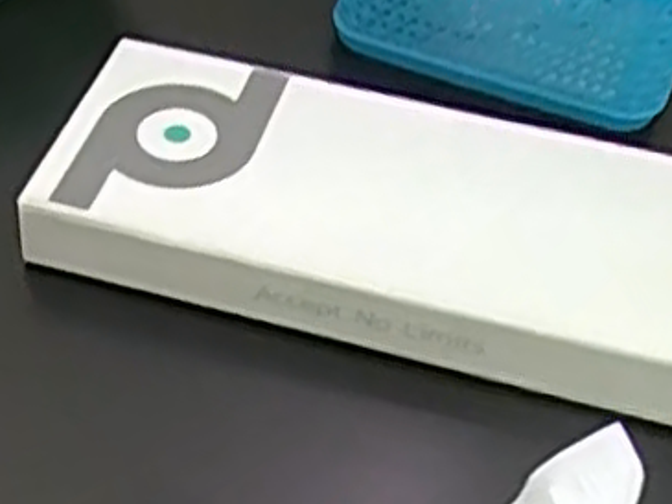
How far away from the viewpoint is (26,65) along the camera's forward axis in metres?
0.474

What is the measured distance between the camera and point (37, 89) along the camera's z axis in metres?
0.477

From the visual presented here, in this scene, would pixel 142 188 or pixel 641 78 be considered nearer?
pixel 142 188

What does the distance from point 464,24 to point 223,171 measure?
11.8 cm

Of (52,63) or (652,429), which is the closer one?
(652,429)

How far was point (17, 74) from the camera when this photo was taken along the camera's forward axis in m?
0.470

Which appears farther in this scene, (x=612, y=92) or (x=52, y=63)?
(x=52, y=63)

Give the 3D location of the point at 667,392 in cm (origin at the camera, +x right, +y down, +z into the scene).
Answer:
(9.1, 3.9, 33.3)

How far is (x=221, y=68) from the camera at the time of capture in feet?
1.293

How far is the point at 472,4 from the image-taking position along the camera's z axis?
424 mm

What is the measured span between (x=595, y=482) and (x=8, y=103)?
0.309 meters

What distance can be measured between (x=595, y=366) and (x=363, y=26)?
17.2 centimetres

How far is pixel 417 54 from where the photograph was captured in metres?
0.443

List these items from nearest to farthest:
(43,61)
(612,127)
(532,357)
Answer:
(532,357), (612,127), (43,61)

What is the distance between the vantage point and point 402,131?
1.241 ft

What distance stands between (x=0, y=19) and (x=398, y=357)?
0.225 m

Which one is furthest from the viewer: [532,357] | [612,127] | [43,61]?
[43,61]

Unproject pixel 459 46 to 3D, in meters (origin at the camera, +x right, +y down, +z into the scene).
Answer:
(0.045, -0.075, 0.436)

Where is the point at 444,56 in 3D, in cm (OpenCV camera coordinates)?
(4.0, -7.2, 43.9)

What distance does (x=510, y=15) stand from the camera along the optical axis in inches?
16.68

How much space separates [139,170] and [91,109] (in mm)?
32

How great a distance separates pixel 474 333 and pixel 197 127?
110mm

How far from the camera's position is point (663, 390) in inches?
13.07
